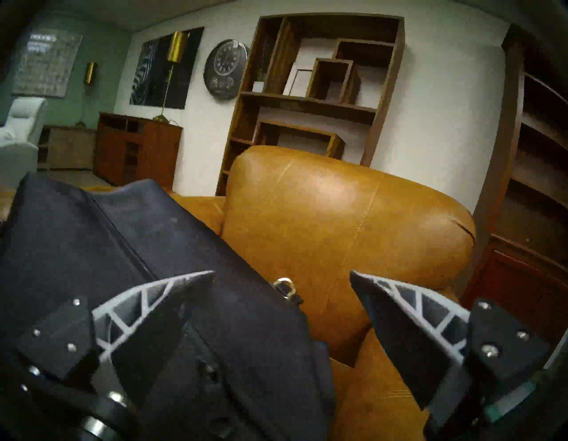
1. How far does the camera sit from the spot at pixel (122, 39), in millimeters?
3007 millimeters
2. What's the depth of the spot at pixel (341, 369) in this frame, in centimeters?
43.5 centimeters
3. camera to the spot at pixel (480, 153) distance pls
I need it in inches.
45.8 inches
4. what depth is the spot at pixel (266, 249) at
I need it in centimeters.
59.3 centimeters
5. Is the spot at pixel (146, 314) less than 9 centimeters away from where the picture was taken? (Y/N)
Y
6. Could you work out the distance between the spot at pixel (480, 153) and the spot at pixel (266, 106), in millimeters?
1648 millimeters
